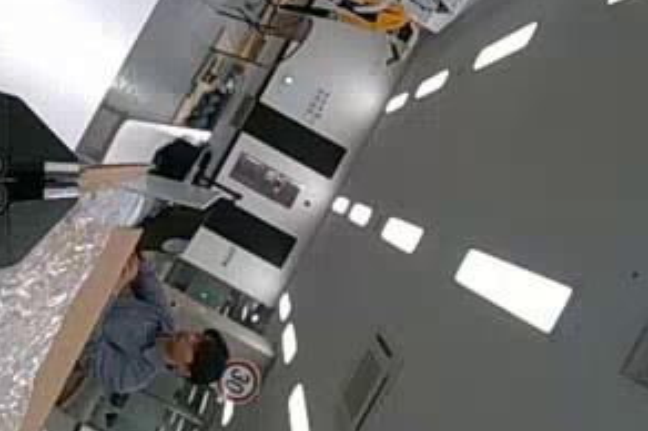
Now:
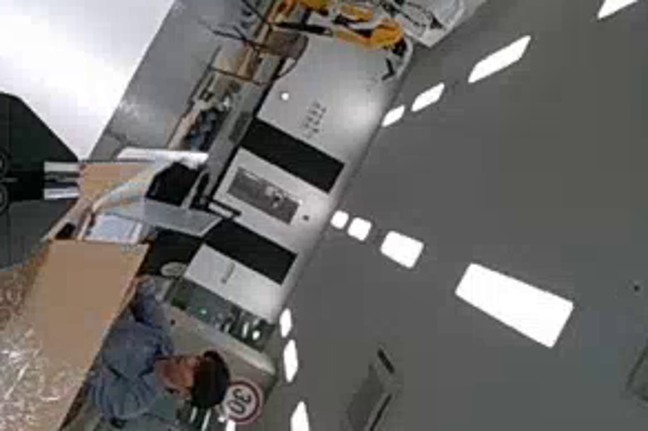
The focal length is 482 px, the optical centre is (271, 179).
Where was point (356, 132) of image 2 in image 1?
[359, 118]
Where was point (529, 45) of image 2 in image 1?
[535, 33]
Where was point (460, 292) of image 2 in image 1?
[459, 277]
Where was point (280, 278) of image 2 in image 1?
[280, 263]
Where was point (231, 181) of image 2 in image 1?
[233, 164]
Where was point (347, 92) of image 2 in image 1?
[350, 76]
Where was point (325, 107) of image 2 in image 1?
[328, 93]
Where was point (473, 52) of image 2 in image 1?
[479, 38]
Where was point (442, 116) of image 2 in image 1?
[446, 103]
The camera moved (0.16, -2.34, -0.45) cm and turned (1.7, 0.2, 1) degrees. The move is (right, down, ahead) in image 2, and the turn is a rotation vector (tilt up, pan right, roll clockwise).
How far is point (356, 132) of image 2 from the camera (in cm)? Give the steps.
Match in image 1: (359, 118)
Lens distortion: small
With the camera's turn undone = (359, 118) rotated by (-1.7, -0.2, -1) degrees = (356, 131)
Disparity in y = 131 − 132 = -1 px, too small to triangulate
Estimated depth ≈ 930.3 cm
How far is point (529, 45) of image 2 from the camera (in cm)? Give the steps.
Match in image 1: (535, 33)
Lens distortion: small
With the camera's turn undone = (535, 33) rotated by (-1.7, -0.2, -1) degrees = (528, 44)
Disparity in x = 528 − 529 = -1 px, too small to triangulate
Estimated depth ≈ 453.0 cm
